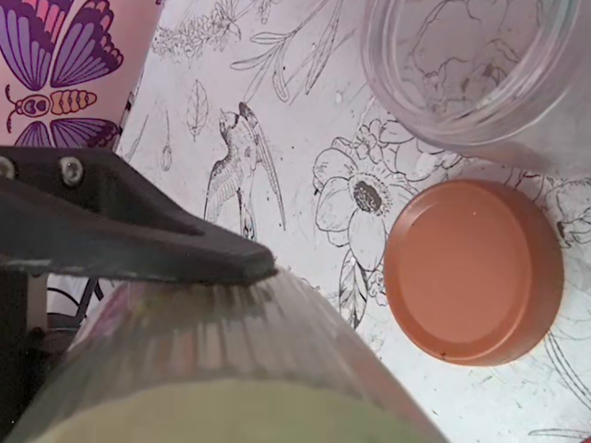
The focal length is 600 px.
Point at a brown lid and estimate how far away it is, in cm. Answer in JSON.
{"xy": [473, 269], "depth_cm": 27.8}
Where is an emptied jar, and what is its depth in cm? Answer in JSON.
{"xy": [533, 53], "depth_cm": 17.4}
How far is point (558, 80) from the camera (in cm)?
18.1
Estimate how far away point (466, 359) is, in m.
0.279
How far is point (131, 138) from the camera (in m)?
0.625
